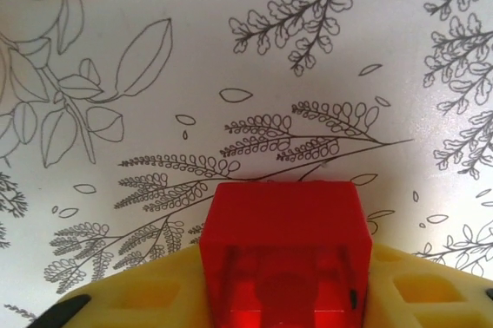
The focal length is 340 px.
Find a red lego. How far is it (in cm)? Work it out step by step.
Position in the image: (286, 246)
Opposite edges: (203, 260), (369, 260)
Apparent size = 369 - 203 = 166 px
Real size ≈ 3.3 cm
Distance = focal length · real size / apparent size = 340 · 3.3 / 166 = 6.8 cm
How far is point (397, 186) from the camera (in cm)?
8.3
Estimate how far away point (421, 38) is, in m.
0.07
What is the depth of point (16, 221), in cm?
9.2
